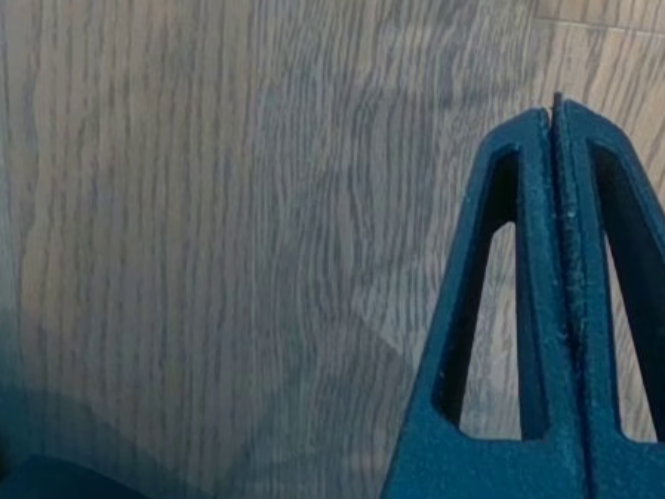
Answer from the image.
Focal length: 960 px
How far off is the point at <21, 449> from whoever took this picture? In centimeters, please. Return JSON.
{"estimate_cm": 56.9}
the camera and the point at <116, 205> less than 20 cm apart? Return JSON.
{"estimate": false}
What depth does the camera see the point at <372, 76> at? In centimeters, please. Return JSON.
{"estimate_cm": 43.1}
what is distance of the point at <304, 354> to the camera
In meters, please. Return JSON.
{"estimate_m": 0.504}
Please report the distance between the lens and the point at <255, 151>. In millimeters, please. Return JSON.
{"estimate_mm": 459}
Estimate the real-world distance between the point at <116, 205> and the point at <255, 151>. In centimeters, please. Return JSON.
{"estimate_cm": 7.8}
